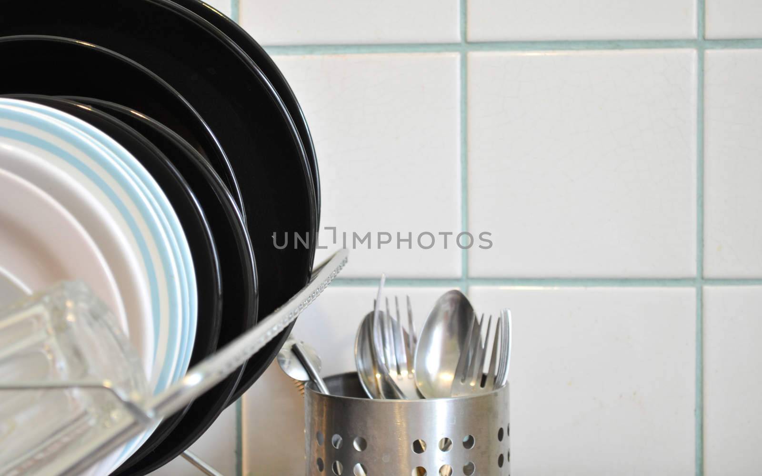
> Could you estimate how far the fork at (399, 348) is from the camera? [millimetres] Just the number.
541
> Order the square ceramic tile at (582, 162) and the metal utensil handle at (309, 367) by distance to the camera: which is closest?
metal utensil handle
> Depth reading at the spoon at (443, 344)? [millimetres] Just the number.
538
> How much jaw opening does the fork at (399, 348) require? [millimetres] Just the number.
24
